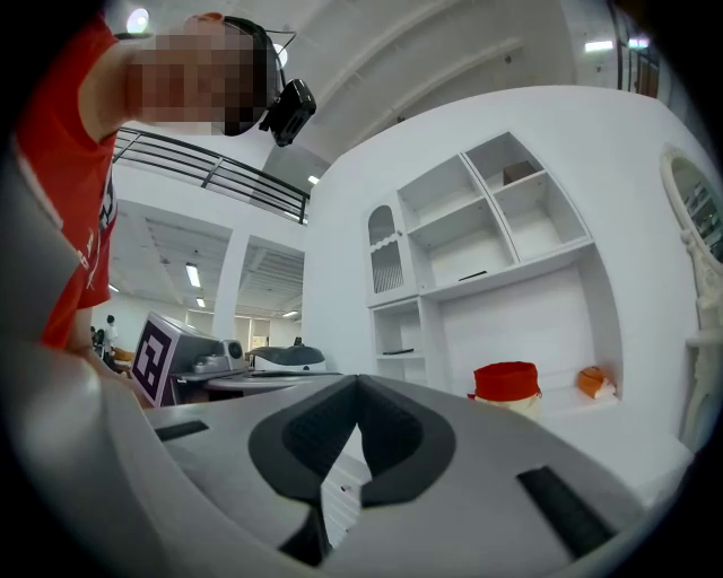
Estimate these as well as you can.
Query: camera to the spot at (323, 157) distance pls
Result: ~3.08 metres.
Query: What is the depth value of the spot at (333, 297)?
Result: ~1.52 metres.
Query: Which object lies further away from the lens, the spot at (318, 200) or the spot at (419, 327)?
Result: The spot at (318, 200).
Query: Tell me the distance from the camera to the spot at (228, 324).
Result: ~1.34 metres.
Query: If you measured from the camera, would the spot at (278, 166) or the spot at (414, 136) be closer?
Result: The spot at (414, 136).
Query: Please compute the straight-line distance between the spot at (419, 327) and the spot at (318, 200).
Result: ~2.30 metres.
